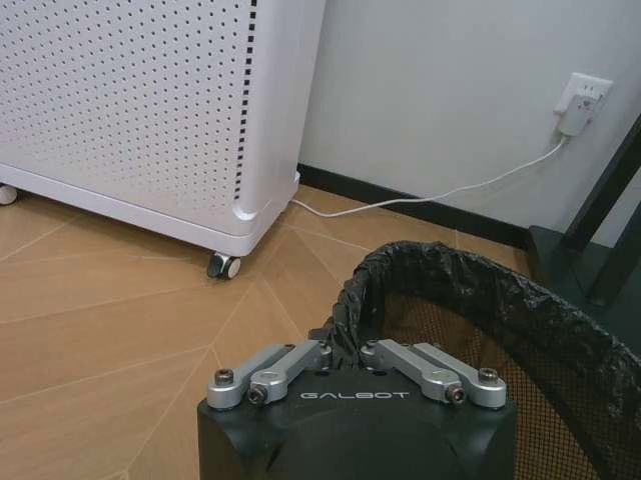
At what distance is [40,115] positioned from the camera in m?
0.652

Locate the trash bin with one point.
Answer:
[471,301]

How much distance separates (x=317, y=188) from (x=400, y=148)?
0.254 metres

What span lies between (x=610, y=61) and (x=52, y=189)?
3.725ft

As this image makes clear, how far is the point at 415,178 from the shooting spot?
1043 millimetres

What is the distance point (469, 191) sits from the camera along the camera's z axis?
1022 millimetres

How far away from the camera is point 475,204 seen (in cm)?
103.6

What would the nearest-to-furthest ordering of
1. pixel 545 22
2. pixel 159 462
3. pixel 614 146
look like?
pixel 159 462
pixel 545 22
pixel 614 146

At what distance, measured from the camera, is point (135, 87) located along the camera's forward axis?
0.583 metres

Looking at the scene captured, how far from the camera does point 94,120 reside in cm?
62.9

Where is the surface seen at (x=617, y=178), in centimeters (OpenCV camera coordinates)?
(61.2, -13.9, 80.4)

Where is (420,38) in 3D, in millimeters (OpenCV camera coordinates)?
(224, -466, 879)

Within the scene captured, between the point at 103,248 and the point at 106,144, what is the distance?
20.3 centimetres

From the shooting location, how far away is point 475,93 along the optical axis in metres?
0.905

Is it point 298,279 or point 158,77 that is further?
point 298,279

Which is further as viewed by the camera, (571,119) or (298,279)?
(571,119)

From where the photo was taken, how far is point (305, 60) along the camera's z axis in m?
0.698

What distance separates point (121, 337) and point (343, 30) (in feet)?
2.616
